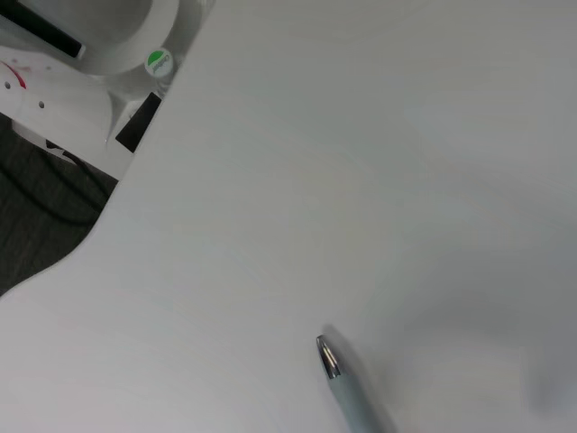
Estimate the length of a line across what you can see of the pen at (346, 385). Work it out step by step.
Real size ≈ 1.2 cm
Edges: (332, 393), (357, 381)
Size in the image = √((357 − 332)² + (393 − 381)²) = 28 px
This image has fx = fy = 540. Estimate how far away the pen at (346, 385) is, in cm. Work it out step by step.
Distance from the camera = focal length × real size ÷ size in the image = 540 × 1.2 ÷ 28 = 23.1 cm
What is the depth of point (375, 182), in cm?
22.5
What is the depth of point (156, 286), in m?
0.233
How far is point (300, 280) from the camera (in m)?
0.228
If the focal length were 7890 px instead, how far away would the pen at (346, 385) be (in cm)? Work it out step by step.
Distance from the camera = focal length × real size ÷ size in the image = 7890 × 1.2 ÷ 28 = 338.1 cm
